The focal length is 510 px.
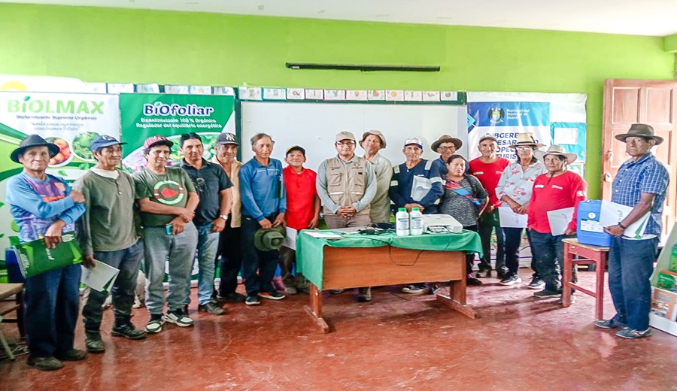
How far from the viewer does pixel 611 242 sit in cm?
374

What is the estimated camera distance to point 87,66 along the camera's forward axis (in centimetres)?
511

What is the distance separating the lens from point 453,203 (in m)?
4.92

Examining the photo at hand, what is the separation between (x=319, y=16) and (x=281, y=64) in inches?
25.9

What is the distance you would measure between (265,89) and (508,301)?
3231 millimetres

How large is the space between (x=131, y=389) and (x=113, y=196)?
125 centimetres

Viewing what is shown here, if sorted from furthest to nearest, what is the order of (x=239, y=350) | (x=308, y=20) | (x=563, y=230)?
1. (x=308, y=20)
2. (x=563, y=230)
3. (x=239, y=350)

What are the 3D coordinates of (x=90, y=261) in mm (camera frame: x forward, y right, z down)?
(3314, -1615, 429)

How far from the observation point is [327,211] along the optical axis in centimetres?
488

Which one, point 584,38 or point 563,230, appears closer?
point 563,230

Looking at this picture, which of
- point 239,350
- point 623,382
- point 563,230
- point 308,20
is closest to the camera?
point 623,382

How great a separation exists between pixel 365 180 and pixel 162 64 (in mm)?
2446

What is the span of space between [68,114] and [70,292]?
2.39 m

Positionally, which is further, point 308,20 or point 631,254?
point 308,20

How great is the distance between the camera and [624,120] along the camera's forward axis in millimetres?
6195

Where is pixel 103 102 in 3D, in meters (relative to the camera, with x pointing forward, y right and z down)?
(5.03, -2.32, -0.92)

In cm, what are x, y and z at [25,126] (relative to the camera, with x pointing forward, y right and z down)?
(491, -302, -66)

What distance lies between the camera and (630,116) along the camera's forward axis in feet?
20.4

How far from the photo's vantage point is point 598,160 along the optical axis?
639cm

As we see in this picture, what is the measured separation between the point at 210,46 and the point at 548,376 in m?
4.37

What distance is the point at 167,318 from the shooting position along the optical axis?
13.2ft

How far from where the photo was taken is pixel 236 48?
5402 mm
